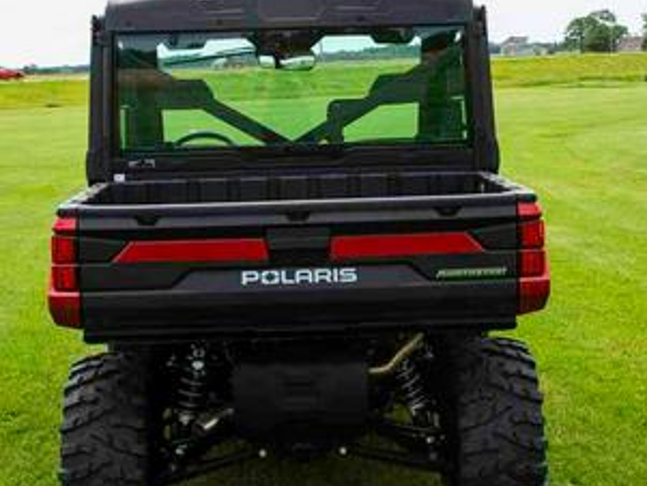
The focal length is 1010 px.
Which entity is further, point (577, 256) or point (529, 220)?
point (577, 256)

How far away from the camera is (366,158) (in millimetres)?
5182

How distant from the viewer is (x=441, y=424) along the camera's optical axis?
442 cm

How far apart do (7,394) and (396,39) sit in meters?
3.47

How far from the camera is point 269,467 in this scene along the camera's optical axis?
5.24 metres

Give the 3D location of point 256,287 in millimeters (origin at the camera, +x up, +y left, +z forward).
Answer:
(-160, 245, 3698)

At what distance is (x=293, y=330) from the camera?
12.4ft

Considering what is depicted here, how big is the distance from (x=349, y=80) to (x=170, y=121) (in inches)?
37.4

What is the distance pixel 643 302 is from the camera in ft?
27.8

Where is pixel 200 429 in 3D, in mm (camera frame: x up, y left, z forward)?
(-829, 549, 4543)

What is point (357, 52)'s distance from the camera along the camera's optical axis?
5.08 m

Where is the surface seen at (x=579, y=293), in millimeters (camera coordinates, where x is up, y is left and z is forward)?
(-437, -2239, 8872)

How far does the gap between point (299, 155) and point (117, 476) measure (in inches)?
76.7

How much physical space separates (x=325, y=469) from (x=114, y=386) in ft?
4.84

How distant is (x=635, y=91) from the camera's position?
161 ft

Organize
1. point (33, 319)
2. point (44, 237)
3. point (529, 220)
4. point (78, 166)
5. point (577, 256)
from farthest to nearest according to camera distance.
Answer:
point (78, 166), point (44, 237), point (577, 256), point (33, 319), point (529, 220)

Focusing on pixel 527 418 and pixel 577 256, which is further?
pixel 577 256

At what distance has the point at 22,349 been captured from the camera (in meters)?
7.56

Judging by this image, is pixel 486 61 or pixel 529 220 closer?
pixel 529 220

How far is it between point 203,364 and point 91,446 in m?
0.73

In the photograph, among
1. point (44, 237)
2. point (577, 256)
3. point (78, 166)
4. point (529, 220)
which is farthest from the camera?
point (78, 166)

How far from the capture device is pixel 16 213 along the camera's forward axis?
14.5 metres

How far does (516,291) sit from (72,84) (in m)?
75.3
